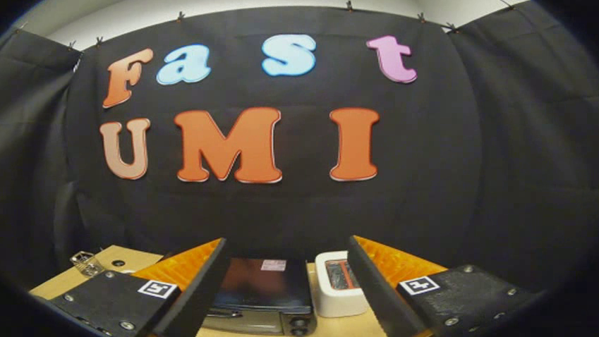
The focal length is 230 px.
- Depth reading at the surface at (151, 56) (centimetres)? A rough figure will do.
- 69cm
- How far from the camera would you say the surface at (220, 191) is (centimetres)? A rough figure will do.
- 75cm
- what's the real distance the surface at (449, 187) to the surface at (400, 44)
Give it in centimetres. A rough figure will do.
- 69cm
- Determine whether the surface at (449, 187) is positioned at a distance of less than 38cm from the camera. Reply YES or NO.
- NO
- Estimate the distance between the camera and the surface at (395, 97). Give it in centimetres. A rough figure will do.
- 75cm
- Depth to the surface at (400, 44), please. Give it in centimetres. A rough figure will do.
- 74cm
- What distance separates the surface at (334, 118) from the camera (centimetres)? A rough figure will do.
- 74cm
